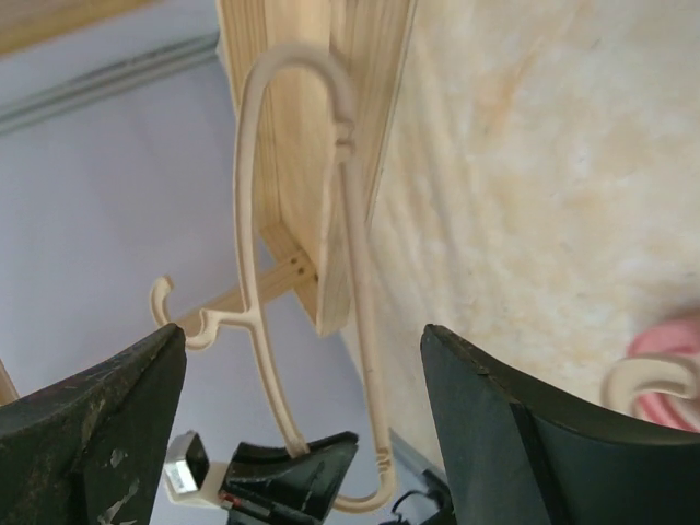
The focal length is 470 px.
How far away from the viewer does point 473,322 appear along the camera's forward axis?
41.1 cm

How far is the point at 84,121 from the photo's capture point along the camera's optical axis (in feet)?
2.390

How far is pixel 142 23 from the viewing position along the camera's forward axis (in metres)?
0.637

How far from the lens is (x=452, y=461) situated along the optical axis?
0.120 meters

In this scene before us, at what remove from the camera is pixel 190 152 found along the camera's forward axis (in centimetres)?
79.0

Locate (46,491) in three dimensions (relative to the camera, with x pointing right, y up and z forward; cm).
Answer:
(-4.5, -3.4, 6.6)

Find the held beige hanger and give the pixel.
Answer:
[244, 197]

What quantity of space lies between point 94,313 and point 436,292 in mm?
580

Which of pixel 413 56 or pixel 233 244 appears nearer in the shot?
pixel 413 56

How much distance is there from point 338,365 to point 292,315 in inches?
5.37

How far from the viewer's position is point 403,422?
2.437 feet

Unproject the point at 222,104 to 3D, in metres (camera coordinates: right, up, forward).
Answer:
(-0.221, 0.273, 0.806)

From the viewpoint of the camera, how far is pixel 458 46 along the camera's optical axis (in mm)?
281

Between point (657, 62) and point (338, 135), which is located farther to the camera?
point (338, 135)

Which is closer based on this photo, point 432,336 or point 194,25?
point 432,336

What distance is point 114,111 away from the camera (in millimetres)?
744

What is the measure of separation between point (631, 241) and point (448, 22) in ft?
0.517

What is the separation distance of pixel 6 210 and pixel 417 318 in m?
0.644
